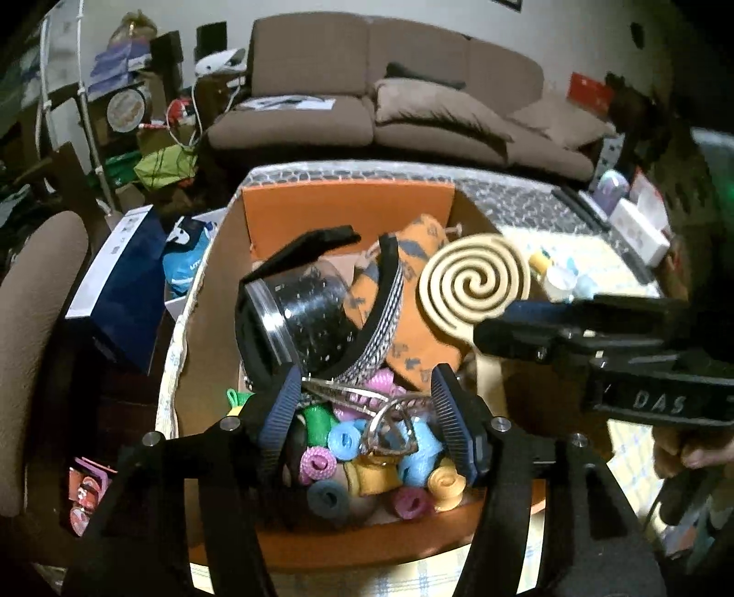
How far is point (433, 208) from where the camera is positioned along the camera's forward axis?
292mm

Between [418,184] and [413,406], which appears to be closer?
[413,406]

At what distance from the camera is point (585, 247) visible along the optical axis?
0.411 meters

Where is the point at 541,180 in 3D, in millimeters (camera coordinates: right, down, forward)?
(820, -535, 1052)

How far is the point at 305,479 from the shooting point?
0.142m

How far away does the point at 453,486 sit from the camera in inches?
5.52

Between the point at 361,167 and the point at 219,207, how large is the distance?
0.819 metres

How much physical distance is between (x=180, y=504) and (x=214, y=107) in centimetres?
112.1

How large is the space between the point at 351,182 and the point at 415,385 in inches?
7.58

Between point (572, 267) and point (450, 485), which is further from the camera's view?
point (572, 267)

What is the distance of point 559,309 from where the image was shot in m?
0.131

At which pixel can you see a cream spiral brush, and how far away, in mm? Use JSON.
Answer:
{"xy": [478, 285], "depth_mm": 204}

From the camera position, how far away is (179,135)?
2.595 ft

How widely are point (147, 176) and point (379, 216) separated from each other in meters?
1.081

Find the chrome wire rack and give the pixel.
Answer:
(367, 403)

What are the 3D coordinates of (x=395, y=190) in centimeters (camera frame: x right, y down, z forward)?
(3.1, -10.7, 27.3)

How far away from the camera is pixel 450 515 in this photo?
0.448 feet

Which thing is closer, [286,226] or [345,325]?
[345,325]

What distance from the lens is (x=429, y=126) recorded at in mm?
838
